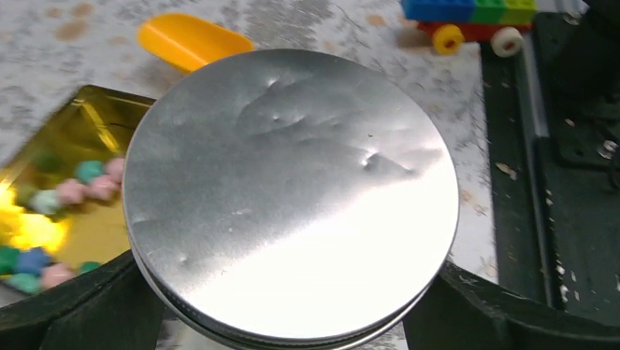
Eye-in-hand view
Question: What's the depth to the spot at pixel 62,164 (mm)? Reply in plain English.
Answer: Looks like 337 mm.

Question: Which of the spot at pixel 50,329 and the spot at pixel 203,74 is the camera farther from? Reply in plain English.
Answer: The spot at pixel 203,74 is farther.

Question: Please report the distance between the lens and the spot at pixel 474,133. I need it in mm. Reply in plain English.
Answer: I'd estimate 365 mm.

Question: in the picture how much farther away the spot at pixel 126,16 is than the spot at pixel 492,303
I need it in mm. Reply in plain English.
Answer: Around 407 mm deeper.

